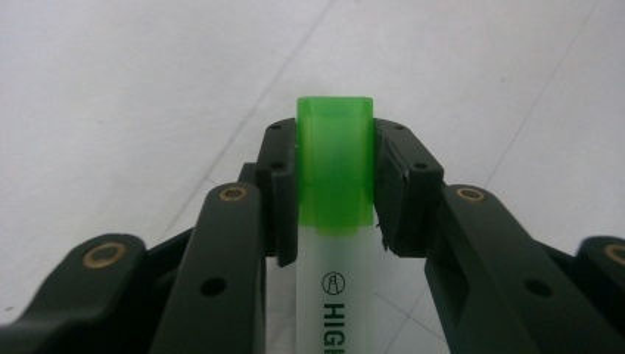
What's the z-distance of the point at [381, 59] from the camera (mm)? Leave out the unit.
133
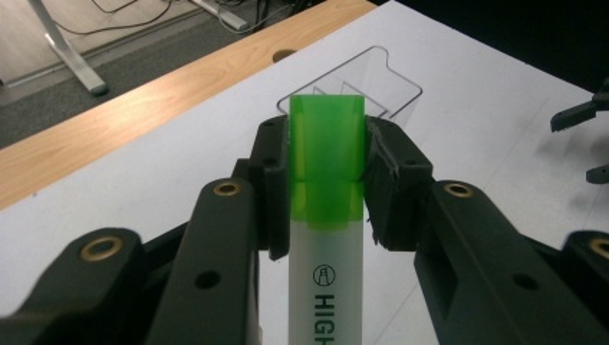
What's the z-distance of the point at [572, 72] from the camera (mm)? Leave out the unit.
766
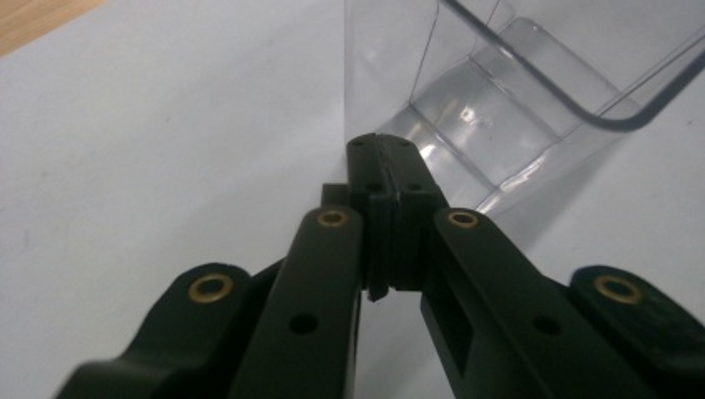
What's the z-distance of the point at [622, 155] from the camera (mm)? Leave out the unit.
160
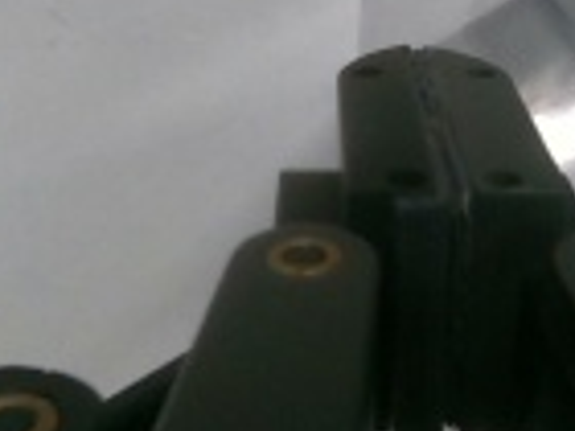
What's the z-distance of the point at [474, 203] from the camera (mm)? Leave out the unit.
86
